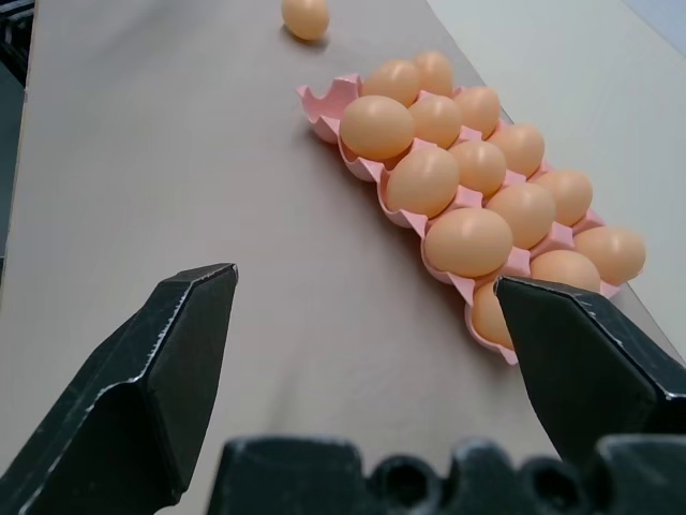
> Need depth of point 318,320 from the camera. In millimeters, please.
221 millimeters
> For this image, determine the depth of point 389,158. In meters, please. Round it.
0.27 meters
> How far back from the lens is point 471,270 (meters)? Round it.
0.22 meters
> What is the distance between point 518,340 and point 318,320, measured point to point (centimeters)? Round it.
14 centimeters
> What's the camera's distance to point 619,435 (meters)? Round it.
0.06 meters
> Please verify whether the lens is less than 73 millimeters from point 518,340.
No
